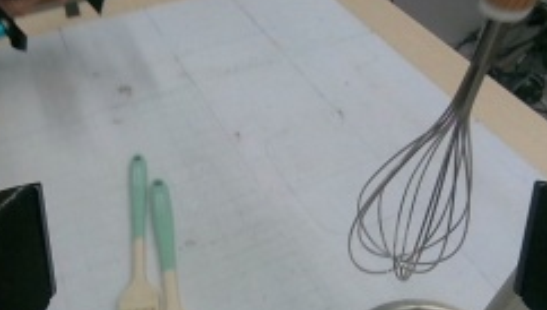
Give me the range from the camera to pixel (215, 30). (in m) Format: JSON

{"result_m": 0.672}

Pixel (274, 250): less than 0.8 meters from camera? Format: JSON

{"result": true}

